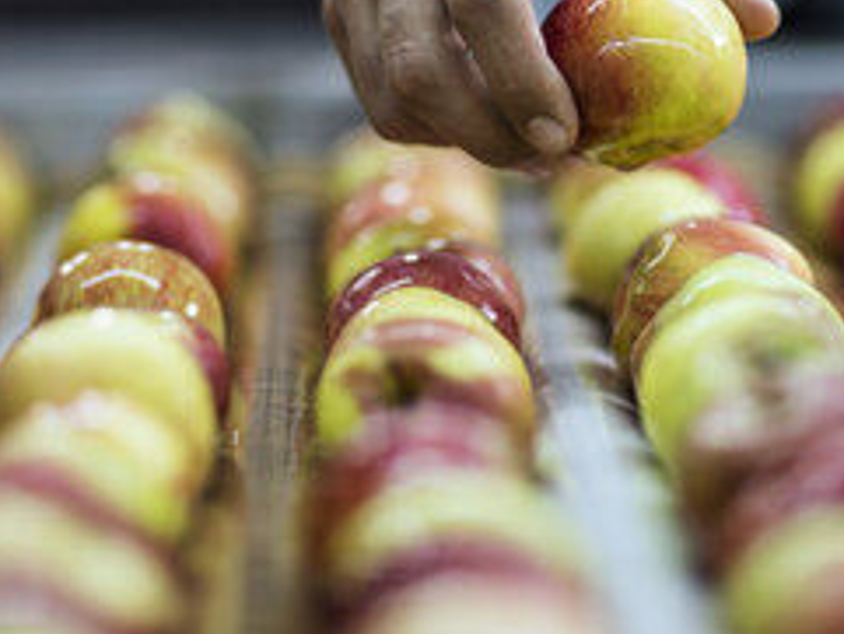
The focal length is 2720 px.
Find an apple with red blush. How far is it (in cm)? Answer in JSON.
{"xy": [646, 68], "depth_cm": 97.2}
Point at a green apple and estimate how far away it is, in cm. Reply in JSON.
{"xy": [50, 555], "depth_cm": 74.7}
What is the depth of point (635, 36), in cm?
97.2
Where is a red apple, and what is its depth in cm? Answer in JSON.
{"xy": [842, 485], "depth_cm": 77.8}
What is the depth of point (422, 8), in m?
0.965
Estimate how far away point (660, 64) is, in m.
0.972
